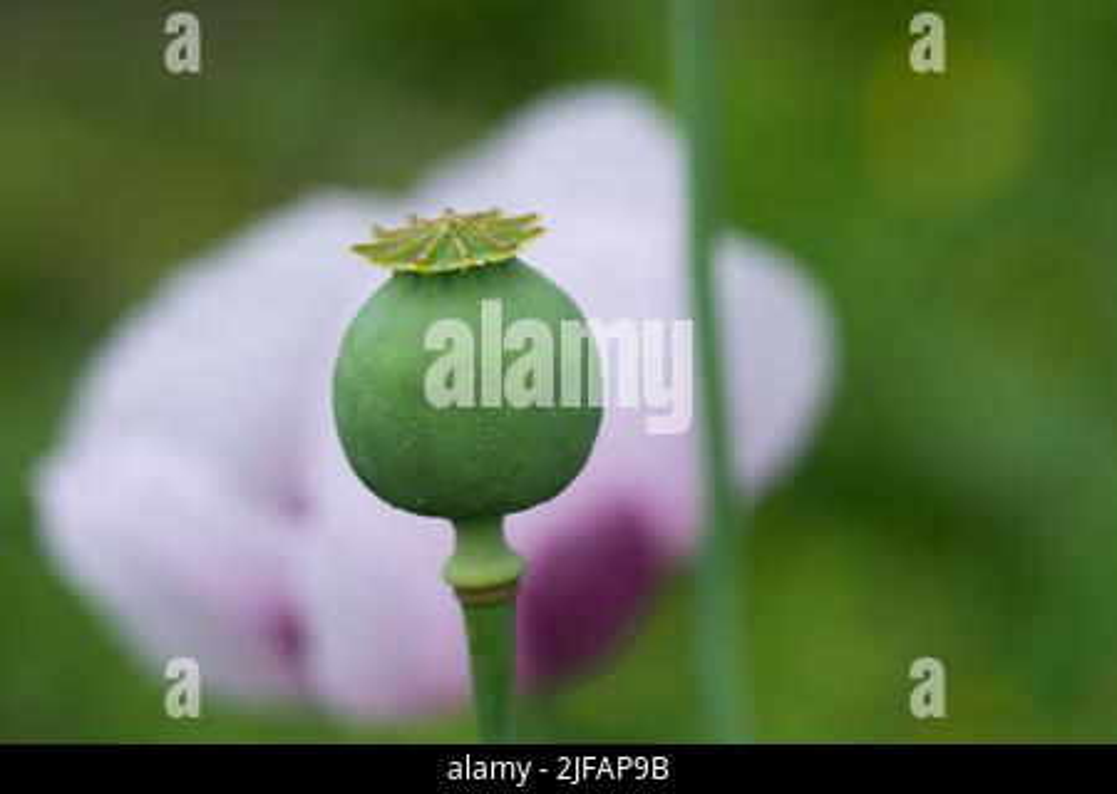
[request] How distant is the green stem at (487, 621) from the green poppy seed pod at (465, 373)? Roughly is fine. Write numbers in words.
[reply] Fifty millimetres
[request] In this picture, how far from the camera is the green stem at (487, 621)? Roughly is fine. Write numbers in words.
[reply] Five hundred fifteen millimetres
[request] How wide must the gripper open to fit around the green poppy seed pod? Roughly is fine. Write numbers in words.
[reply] Thirty-seven millimetres
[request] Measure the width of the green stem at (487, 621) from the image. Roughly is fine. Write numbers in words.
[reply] Seven millimetres
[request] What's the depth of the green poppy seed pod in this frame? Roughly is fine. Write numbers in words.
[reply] Four hundred eighty-two millimetres
